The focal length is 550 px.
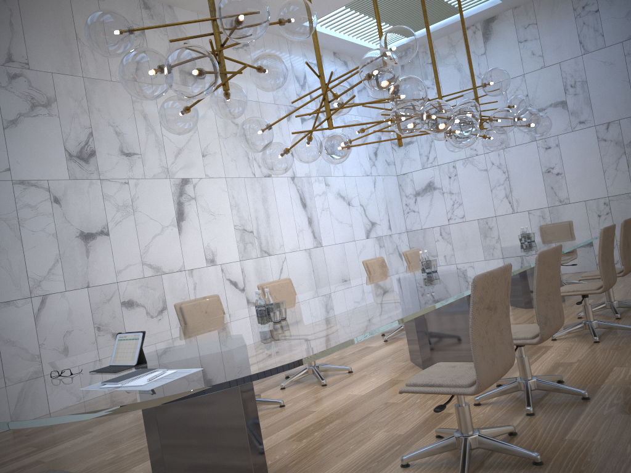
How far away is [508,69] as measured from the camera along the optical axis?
10.3m

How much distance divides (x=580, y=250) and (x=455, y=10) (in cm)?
491

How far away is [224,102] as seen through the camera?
3.97m

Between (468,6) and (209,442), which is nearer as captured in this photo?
(209,442)

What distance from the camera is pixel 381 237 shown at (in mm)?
11130

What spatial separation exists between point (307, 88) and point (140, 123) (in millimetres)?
3754

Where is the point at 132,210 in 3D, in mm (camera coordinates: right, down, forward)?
(-2283, -318, 6804)

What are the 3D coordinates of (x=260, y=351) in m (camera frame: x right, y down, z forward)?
(-0.24, 0.52, 2.45)

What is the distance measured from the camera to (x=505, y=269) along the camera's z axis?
2825mm

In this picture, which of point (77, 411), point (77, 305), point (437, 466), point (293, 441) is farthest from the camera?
point (77, 305)

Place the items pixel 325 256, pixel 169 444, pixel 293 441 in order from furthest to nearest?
pixel 325 256, pixel 293 441, pixel 169 444

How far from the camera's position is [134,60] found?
2.87 metres

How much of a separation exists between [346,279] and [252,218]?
2466mm

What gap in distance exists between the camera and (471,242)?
36.3 feet

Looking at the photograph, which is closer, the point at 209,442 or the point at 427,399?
the point at 209,442

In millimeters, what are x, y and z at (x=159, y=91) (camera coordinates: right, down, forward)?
(-848, -788, 2966)

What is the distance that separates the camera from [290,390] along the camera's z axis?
16.5 feet

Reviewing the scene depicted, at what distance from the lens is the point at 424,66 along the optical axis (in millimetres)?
11331

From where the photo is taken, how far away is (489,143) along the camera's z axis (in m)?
6.06

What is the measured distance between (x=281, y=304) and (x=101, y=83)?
469 cm

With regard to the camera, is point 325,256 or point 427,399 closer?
point 427,399

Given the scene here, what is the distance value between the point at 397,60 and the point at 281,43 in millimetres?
6387

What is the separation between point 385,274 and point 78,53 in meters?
4.49
